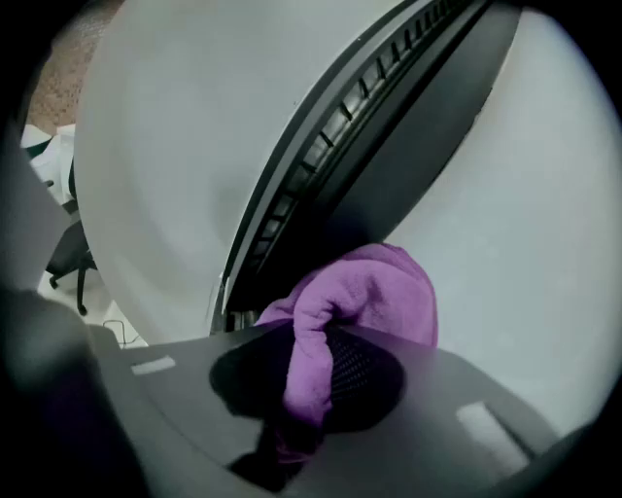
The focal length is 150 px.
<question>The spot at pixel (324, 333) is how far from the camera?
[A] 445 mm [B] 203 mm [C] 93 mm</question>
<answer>C</answer>
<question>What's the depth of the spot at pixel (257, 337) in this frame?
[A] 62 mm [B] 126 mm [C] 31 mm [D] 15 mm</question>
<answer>A</answer>
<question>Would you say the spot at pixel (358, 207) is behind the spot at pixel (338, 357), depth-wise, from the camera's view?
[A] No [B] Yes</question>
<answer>B</answer>
